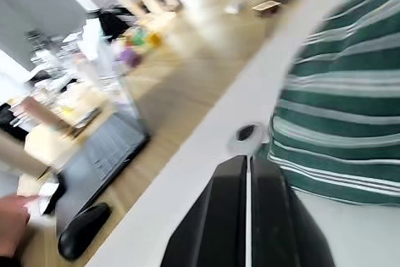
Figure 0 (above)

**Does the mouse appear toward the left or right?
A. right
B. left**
B

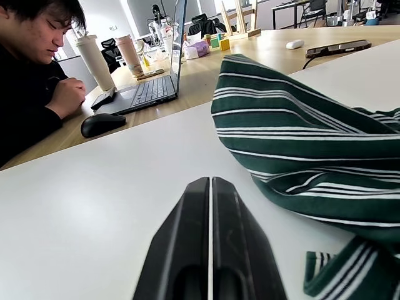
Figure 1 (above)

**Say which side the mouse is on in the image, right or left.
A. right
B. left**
B

